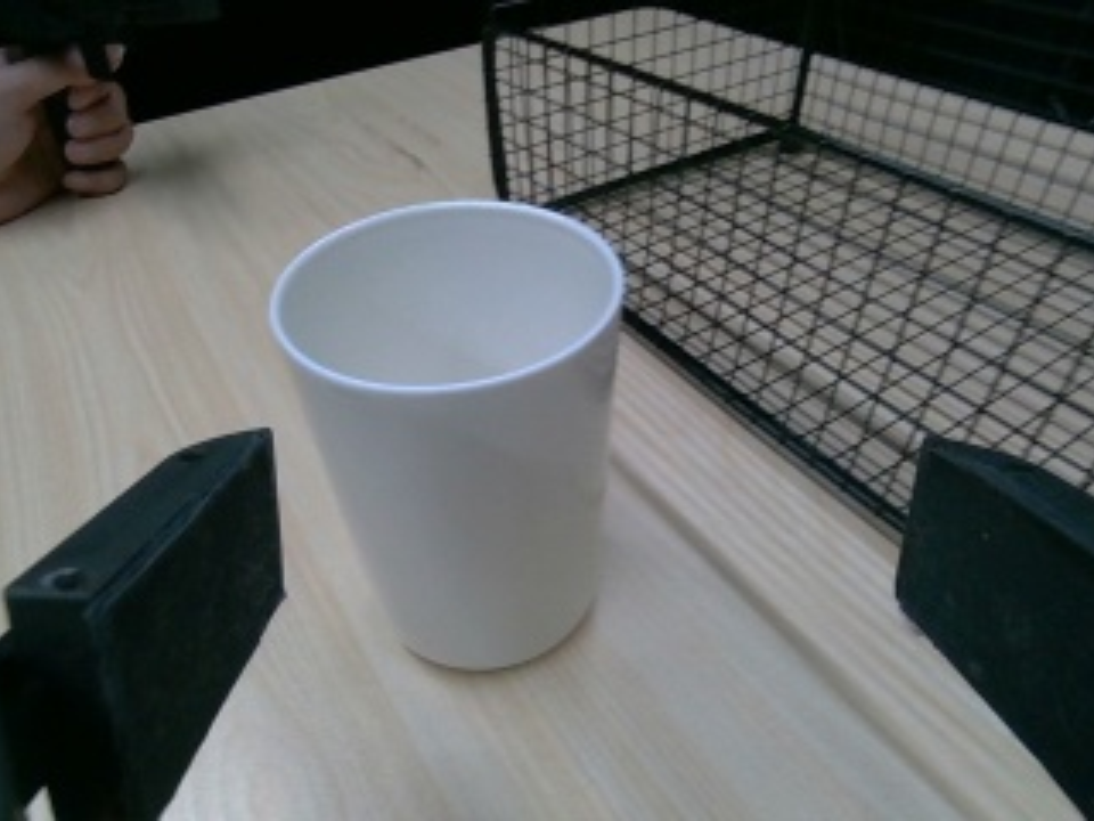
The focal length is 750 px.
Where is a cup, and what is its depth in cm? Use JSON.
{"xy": [459, 425], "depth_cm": 13.4}
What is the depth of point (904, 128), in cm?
44.7
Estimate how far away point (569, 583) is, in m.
0.185
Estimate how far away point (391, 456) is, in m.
0.142
